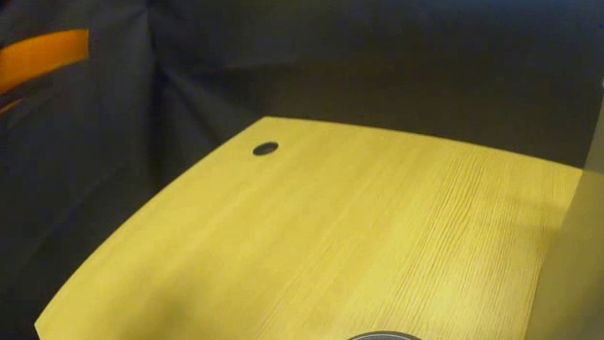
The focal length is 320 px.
Which is closest to the camera between the point at [267, 68] and the worktop at pixel [341, 234]? Answer in a sentence. Answer: It's the worktop at pixel [341, 234].
Give an estimate of the distance between the point at [305, 120] and the worktop at pixel [341, 234]. Tell me briefly. Answer: 41.5 cm
Please report the distance between the lens and the point at [473, 207]. Answer in a sentence. Answer: It's 37.1 cm away.
